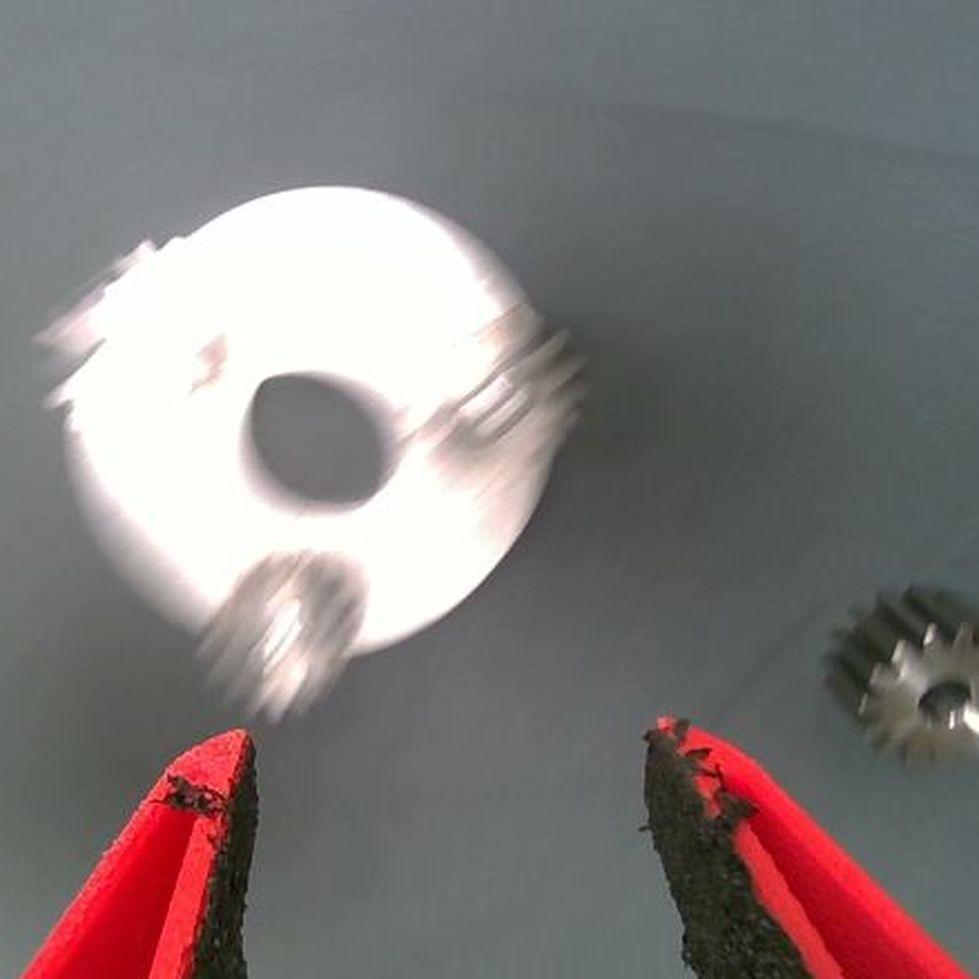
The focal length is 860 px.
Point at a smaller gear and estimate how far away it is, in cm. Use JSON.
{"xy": [928, 676], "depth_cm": 26.0}
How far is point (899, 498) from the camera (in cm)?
25.8
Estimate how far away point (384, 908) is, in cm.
31.6
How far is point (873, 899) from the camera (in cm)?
6.5
